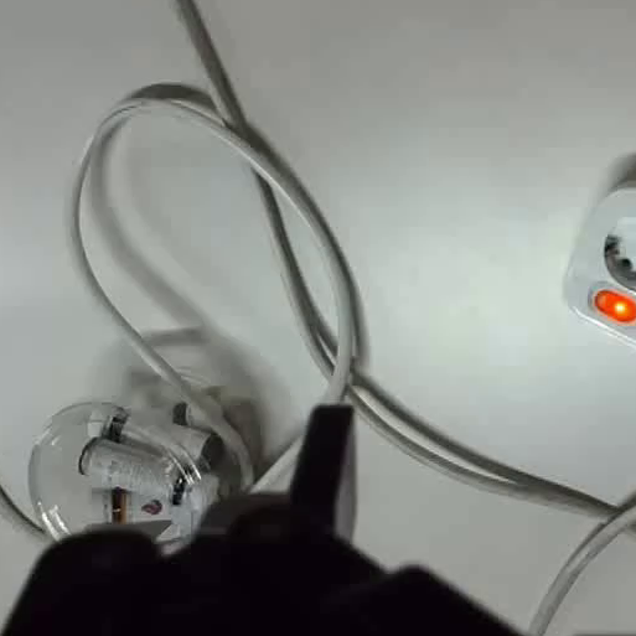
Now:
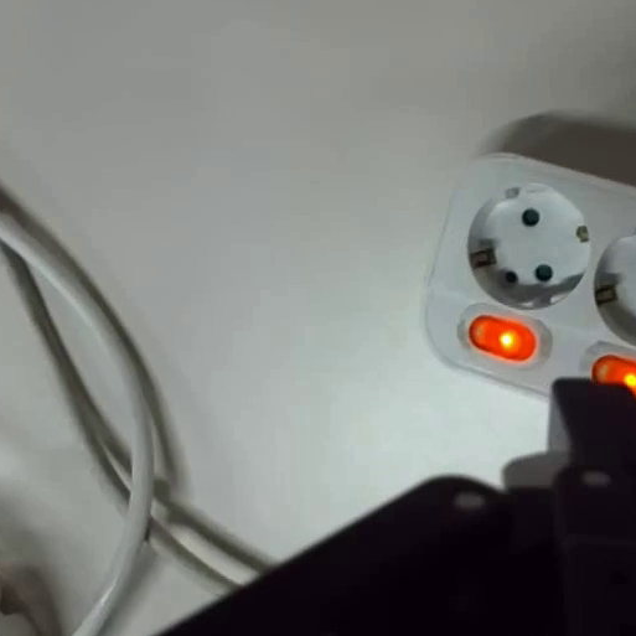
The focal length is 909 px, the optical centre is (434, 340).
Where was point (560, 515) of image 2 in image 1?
on the gripper
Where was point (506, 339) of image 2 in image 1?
[619, 307]
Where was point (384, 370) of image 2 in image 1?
[522, 305]
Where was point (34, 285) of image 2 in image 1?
[275, 205]
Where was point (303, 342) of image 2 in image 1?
[467, 278]
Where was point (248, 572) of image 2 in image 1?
[403, 425]
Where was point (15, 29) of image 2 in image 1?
[289, 24]
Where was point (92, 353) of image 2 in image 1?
[313, 262]
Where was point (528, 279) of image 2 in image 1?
out of view
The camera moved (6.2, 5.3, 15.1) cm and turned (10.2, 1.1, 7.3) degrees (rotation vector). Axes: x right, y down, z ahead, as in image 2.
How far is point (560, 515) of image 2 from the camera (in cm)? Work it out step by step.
In image 1: it moves with the camera, so can't triangulate
Estimated depth ≈ 11.8 cm
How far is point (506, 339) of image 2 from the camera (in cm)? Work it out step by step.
In image 1: (619, 307)
Lens distortion: small
Corrected for the turn = (619, 307) rotated by (-10.2, -1.1, -7.3) degrees = (607, 447)
Shift in y = 447 - 339 = 108 px
Pixels from centre = 447 - 340 = 107 px
Depth = (focal length * move down - pixels from centre * move ahead) / shift = (909 * 5.3 - 107 * 15.1) / 108 = (4817.7 - 1615.7) / 108 = 3202 / 108 = 29.6 cm
